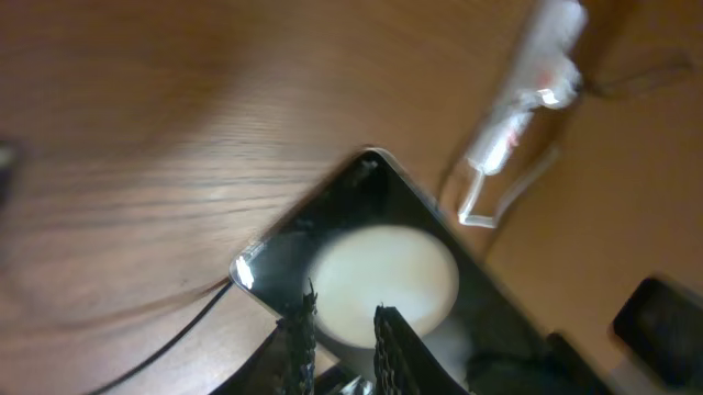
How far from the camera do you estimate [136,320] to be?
0.218 m

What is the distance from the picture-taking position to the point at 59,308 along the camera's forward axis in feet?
0.591

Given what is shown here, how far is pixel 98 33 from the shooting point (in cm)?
13.5

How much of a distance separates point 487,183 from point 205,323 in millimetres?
459

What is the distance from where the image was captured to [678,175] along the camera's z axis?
2.053 feet

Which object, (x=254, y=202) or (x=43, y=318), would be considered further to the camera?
(x=254, y=202)

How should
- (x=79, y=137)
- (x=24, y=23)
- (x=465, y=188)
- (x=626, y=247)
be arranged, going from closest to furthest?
(x=24, y=23) → (x=79, y=137) → (x=465, y=188) → (x=626, y=247)

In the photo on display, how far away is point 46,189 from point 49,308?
0.069 m

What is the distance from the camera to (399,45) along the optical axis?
0.843ft

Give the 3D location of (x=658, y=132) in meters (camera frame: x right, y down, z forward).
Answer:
(0.560, -0.120, 0.643)

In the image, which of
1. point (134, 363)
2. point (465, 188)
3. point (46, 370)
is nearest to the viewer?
point (46, 370)

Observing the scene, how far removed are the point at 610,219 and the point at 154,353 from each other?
0.795 m

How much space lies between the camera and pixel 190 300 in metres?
0.241

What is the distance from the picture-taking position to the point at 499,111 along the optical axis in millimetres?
429

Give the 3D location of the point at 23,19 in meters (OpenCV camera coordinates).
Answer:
(-0.111, -0.060, 0.120)

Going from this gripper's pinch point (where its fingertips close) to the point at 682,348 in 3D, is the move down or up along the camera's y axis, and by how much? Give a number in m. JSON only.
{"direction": "down", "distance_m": 0.038}

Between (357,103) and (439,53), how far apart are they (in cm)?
9.5

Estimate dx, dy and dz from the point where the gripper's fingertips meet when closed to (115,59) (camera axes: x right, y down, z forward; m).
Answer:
(-0.095, -0.090, 0.048)

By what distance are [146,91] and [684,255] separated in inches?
32.95

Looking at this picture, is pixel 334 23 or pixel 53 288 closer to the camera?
pixel 53 288

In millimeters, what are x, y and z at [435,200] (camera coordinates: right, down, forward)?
(106, 3, 452)

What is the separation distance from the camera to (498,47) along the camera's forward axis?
36.1cm

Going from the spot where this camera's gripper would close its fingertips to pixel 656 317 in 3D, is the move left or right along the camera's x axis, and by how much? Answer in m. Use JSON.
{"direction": "right", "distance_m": 0.158}

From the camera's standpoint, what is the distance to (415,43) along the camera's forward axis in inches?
10.56

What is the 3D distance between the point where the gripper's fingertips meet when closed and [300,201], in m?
0.180

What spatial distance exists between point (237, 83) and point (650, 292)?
245mm

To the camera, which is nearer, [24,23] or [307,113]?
[24,23]
